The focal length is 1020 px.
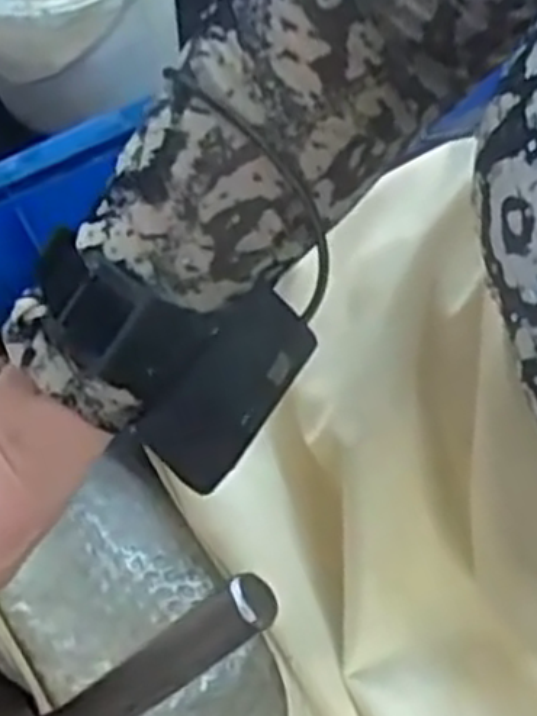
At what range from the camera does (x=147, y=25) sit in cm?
67.8

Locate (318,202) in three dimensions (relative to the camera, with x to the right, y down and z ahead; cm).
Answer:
(1.7, -5.4, 36.0)

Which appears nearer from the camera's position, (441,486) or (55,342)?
(55,342)

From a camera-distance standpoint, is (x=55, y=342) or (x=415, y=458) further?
(x=415, y=458)

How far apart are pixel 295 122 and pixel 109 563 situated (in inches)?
11.70

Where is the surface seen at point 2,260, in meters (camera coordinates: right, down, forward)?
(-0.162, -0.059, 0.620)

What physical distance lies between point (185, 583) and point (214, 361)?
0.729 ft

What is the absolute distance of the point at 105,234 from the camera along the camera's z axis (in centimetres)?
35.9

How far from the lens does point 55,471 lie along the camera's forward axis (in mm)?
365

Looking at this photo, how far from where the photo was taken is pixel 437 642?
517mm

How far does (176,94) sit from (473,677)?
12.91 inches

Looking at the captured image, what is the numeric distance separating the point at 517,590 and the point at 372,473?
4.57 inches

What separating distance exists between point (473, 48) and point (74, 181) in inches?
12.69

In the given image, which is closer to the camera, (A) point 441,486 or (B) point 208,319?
(B) point 208,319

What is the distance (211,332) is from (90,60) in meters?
0.374

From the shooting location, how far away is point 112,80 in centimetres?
71.9

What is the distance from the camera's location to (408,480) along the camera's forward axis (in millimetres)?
514

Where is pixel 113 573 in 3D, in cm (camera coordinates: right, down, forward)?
(-8.3, 11.7, 54.4)

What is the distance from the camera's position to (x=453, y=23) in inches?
12.70

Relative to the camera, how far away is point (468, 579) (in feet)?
1.728

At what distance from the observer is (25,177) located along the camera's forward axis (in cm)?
57.4
